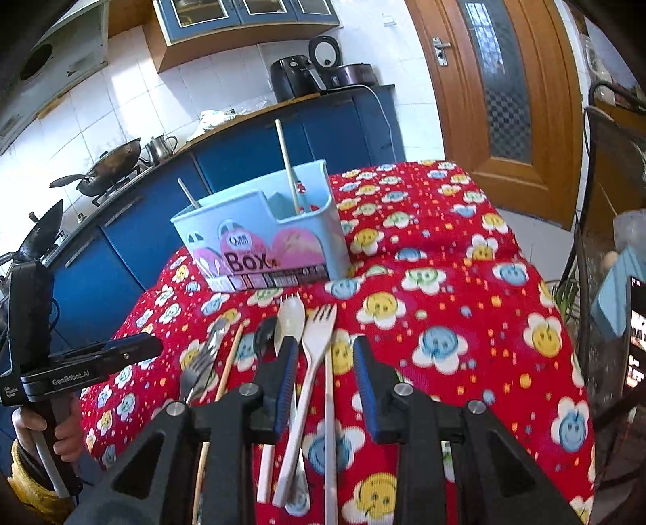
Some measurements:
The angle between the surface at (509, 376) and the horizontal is 0°.
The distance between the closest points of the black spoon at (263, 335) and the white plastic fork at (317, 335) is 0.027 metres.
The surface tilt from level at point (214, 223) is 86°.
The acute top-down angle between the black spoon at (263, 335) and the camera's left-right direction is 69°.
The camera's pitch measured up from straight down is 55°.
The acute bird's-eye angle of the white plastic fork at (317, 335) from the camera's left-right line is 76°.
